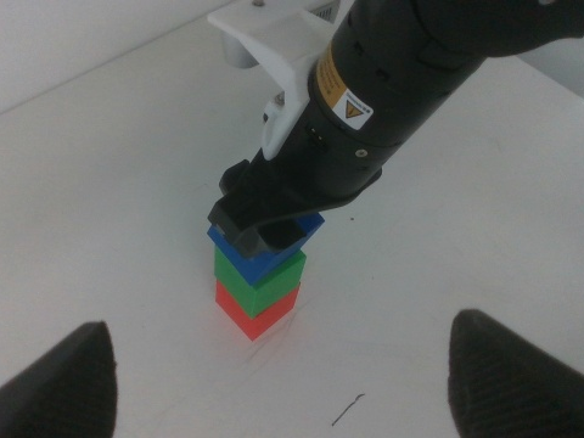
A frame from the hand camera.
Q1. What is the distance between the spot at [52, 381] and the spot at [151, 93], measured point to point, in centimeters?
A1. 60.7 centimeters.

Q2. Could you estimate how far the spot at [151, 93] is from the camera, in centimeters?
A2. 65.5 centimeters.

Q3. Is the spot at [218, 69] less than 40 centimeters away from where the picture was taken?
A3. Nope.

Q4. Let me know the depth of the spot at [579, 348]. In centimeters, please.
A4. 50.2 centimeters.

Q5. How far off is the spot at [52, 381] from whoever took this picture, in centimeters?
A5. 8.9 centimeters.

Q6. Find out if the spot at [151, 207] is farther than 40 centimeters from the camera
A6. Yep.

